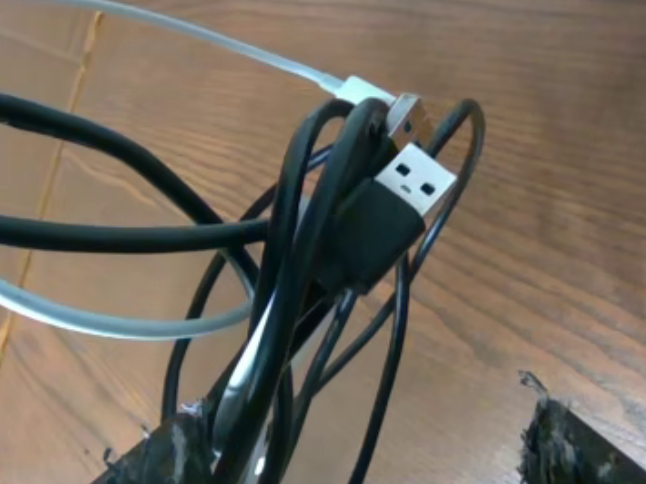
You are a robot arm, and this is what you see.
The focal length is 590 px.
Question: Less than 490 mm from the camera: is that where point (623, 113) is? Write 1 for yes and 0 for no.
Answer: 1

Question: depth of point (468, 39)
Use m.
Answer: 0.357 m.

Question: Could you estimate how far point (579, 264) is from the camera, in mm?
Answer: 284 mm.

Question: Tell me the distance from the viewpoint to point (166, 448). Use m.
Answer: 0.088 m.

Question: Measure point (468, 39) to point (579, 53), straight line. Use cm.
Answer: 7.5 cm.

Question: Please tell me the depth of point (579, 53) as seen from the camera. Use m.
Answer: 0.304 m.

